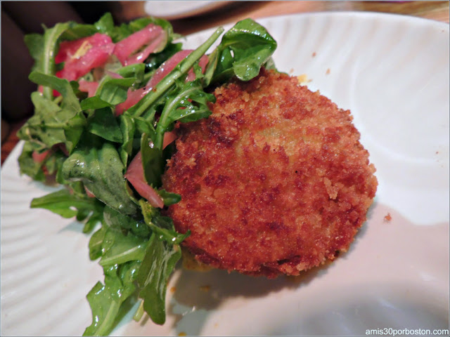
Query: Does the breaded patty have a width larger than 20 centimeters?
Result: no
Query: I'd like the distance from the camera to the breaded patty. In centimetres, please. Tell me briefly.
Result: Maybe 16 centimeters.
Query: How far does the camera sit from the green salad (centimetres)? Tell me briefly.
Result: About 17 centimeters from the camera.
